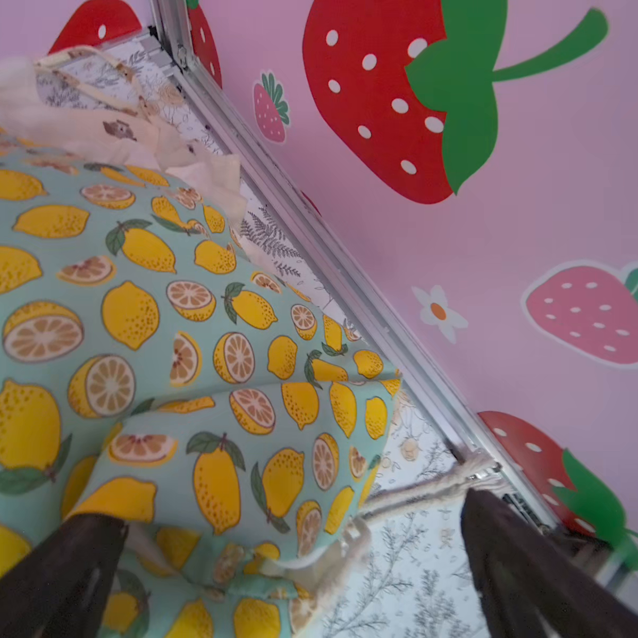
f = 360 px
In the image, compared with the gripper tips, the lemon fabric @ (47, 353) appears higher.
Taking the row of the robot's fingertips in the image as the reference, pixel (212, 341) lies above it.
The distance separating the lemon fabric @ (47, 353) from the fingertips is 9 cm.
